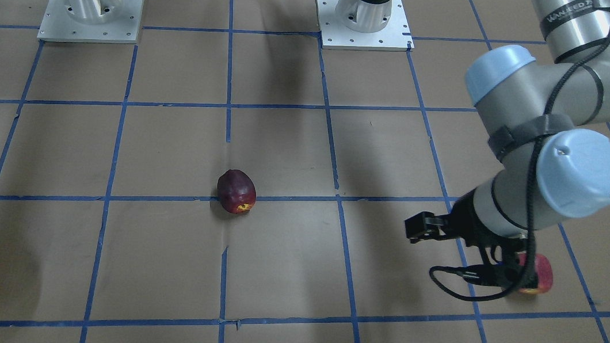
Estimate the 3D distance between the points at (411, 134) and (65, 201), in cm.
78.7
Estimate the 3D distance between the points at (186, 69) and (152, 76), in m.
0.087
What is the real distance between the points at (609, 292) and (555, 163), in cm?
65.5
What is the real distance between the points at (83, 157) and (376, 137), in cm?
66.7
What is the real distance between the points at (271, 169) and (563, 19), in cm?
57.3
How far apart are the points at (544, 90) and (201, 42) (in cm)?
81.1
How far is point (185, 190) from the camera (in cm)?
86.3
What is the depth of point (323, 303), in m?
0.756
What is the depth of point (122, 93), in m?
0.978
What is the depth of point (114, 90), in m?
0.981
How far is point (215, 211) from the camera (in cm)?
83.7
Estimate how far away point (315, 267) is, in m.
0.790
